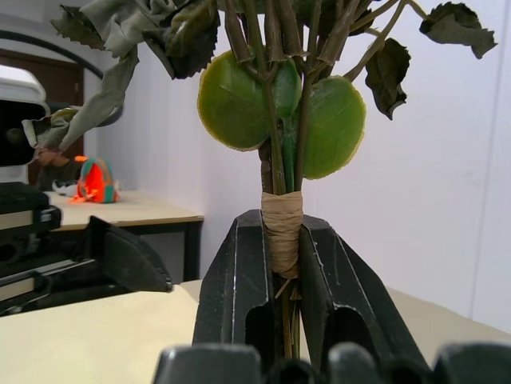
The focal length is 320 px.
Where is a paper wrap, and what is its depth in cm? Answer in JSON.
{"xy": [282, 232], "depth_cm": 8.2}
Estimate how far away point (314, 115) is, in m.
0.086
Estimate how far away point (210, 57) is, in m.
0.087
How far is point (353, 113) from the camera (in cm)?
8.9
